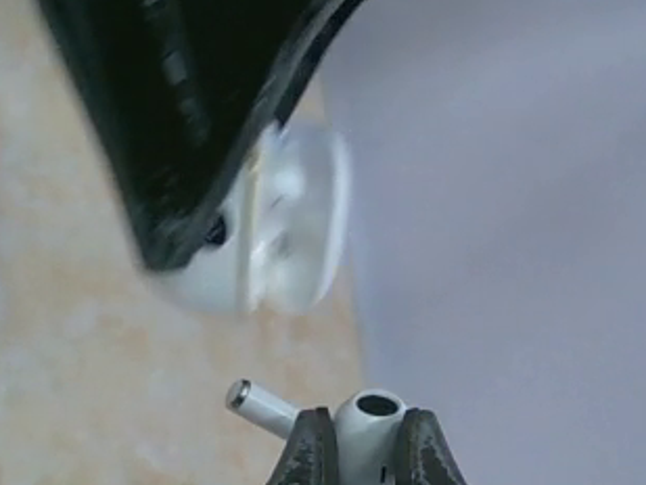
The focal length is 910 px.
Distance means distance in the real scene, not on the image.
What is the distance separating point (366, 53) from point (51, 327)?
16.35 inches

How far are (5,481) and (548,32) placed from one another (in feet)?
1.668

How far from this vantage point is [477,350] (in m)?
0.725

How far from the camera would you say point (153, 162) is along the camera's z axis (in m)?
0.221

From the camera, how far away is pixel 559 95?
70.1 centimetres

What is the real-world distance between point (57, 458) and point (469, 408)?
1.198 ft

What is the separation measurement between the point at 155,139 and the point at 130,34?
2.4 centimetres

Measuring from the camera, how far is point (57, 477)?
1.523ft

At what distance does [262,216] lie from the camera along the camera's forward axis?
23.1 cm

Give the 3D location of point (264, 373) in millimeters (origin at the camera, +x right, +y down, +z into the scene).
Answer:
(-39, 91, 626)

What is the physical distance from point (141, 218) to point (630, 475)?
0.542m

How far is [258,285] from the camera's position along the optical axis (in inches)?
9.38

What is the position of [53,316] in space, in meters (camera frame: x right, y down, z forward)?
(-0.140, 0.040, 0.485)

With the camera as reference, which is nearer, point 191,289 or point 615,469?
point 191,289

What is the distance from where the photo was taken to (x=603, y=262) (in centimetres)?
67.6

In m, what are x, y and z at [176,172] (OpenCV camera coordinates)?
(-0.034, -0.016, 0.221)

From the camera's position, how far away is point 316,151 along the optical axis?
238mm

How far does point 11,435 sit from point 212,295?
0.253m

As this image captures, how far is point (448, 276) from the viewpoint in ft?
2.435
